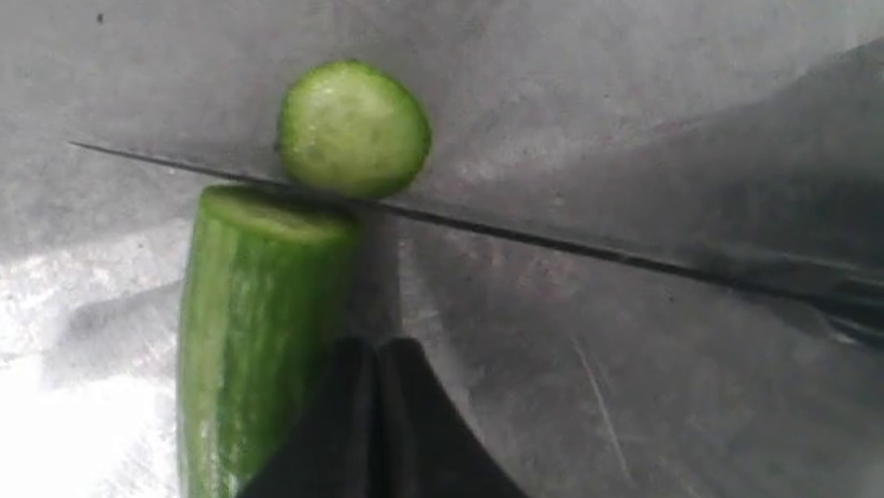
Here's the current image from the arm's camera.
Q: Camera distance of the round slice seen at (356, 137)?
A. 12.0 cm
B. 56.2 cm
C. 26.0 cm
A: A
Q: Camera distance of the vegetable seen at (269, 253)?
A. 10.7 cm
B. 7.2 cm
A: A
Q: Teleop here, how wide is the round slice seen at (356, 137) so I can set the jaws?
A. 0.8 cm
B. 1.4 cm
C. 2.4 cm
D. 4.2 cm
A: C
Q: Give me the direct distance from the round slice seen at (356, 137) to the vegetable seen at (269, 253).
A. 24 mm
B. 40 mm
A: A
